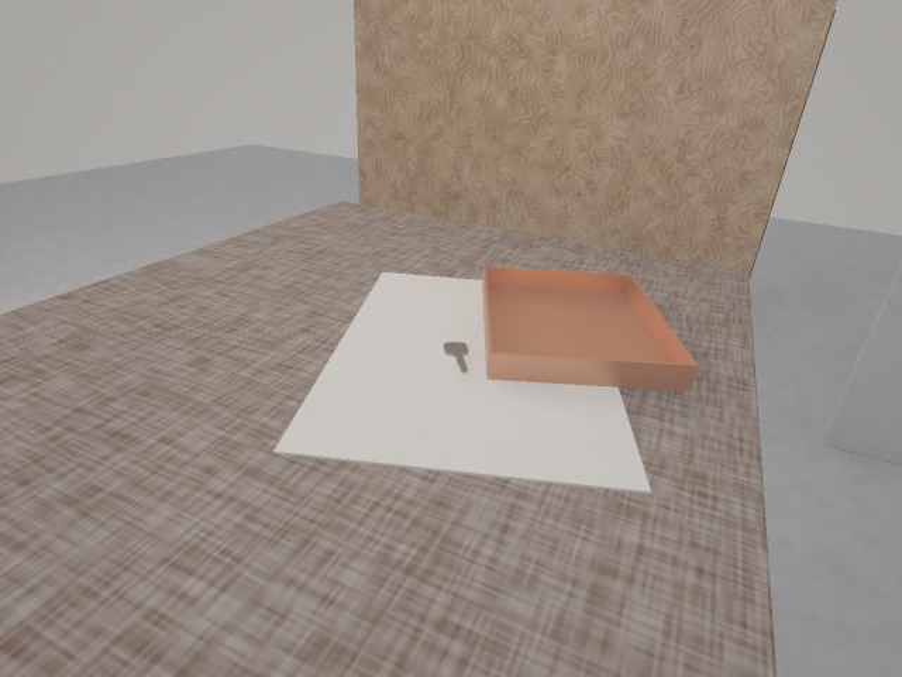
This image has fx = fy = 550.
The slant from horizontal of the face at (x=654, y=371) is 90 deg.
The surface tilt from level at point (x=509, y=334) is 0 deg.
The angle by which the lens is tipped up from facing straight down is 63 deg.
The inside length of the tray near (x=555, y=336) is 21.0 cm.
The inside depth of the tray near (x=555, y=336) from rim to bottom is 2.3 cm.
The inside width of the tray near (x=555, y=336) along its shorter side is 17.1 cm.
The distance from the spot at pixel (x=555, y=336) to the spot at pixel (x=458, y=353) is 10.8 cm.
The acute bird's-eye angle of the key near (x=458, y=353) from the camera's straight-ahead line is 11 deg.
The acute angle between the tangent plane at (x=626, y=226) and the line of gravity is 0 deg.
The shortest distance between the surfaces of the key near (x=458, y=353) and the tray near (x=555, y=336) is 1.6 cm.
